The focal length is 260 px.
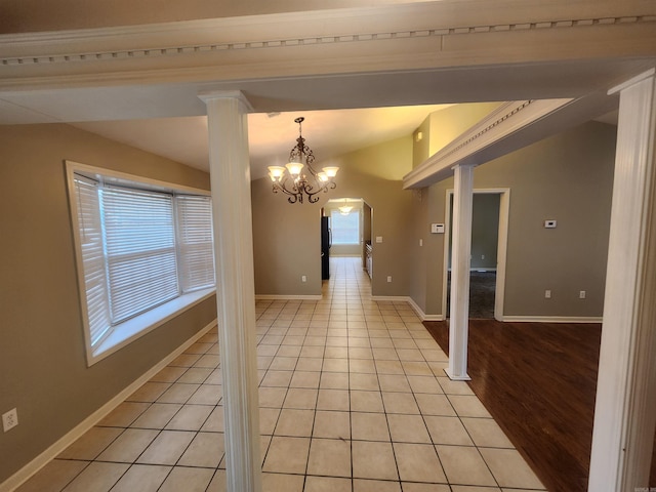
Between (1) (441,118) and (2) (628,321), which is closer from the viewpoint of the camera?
(2) (628,321)

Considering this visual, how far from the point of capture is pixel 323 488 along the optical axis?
1594mm

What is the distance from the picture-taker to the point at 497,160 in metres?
3.99

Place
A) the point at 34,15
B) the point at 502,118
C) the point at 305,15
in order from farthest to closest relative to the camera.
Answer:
the point at 502,118 → the point at 34,15 → the point at 305,15

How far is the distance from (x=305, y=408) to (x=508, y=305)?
364cm

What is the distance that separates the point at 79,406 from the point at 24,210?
4.89 feet

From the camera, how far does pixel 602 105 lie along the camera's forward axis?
4.03 feet

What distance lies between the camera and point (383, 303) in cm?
520

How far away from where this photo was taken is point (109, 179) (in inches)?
97.0

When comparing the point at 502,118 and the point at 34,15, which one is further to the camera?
the point at 502,118

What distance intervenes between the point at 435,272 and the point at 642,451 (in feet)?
10.9

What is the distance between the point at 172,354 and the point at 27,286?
1.75 meters

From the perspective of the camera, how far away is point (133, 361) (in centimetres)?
253

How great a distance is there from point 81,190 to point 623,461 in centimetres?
366

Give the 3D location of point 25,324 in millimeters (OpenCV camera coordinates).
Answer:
(-1927, 499, 1670)

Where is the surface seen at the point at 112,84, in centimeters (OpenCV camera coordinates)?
(-83, -62, 101)

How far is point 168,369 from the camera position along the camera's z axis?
114 inches

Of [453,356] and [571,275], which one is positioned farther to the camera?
[571,275]

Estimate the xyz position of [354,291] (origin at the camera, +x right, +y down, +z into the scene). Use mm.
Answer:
(605, 1056, 6074)

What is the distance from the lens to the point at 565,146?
3896mm

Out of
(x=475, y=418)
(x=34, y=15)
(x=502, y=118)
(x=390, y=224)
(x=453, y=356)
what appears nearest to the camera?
(x=34, y=15)

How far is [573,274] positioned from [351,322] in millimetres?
3508

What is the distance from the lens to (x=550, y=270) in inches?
161
